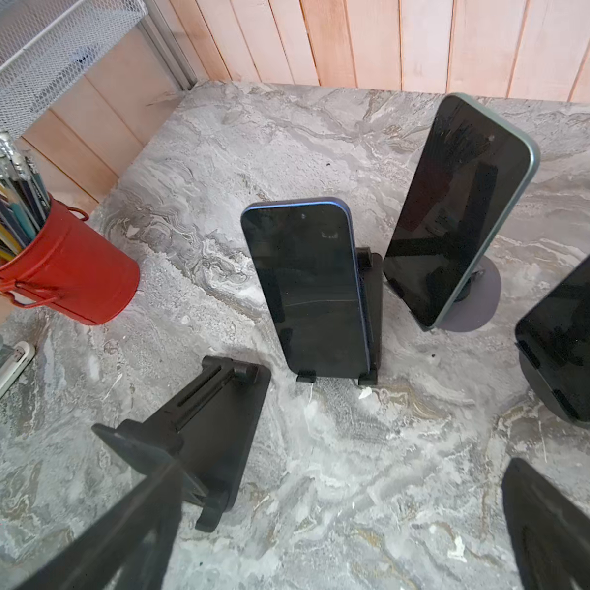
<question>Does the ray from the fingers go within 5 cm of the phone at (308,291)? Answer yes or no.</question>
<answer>yes</answer>
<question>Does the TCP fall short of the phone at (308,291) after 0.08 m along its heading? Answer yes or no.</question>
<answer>yes</answer>
